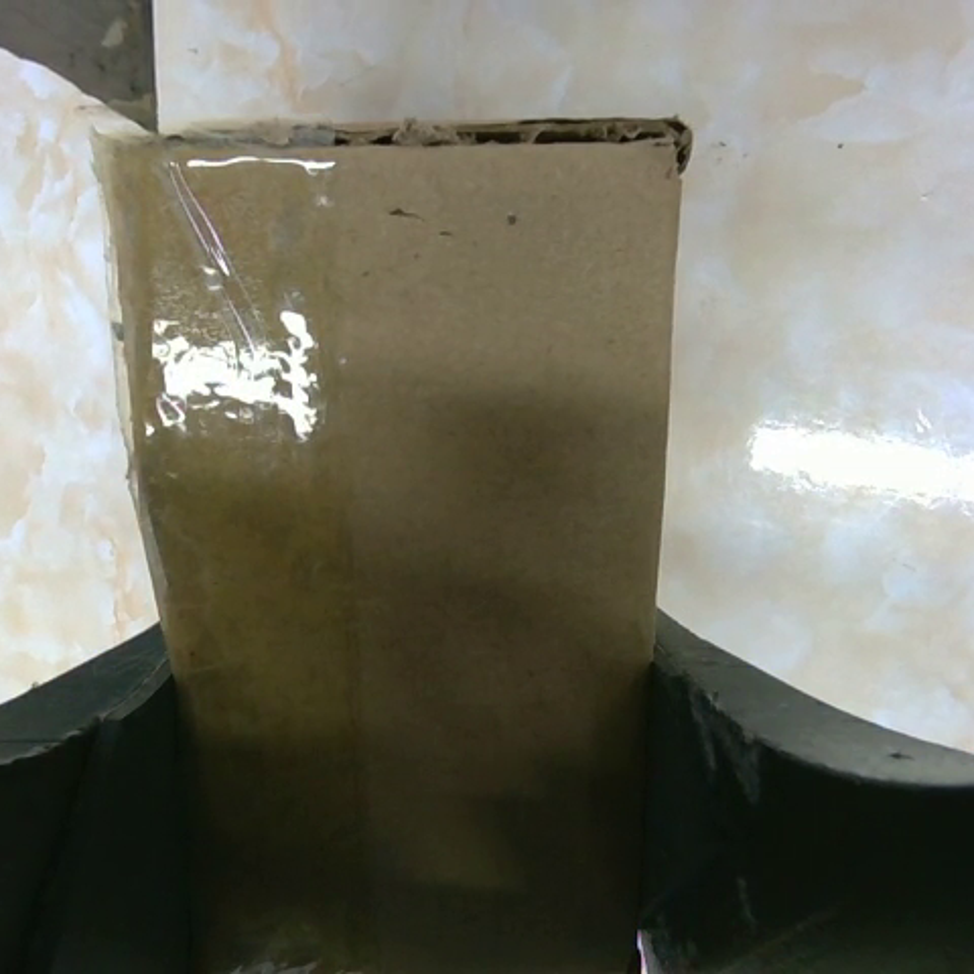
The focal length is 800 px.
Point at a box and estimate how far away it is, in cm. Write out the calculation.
Location: (398, 329)
Edges: (149, 546), (658, 546)
Span in pixels = 658 − 149 = 509 px
Real span ≈ 5.8 cm
Depth = focal length × real span ÷ span in pixels = 800 × 5.8 ÷ 509 = 9.1 cm
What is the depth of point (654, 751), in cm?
9.8
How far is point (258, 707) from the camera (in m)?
0.093
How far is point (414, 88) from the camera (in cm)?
18.9
